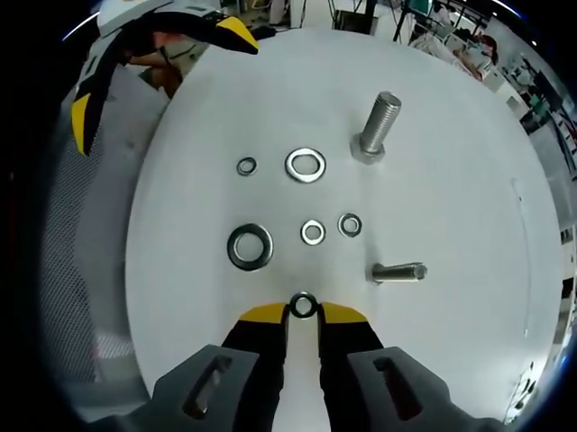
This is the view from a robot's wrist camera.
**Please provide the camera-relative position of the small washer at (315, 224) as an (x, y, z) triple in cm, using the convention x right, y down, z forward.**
(1.6, 0.3, 14.4)

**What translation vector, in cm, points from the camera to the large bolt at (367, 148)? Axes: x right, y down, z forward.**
(6.2, -6.2, 14.8)

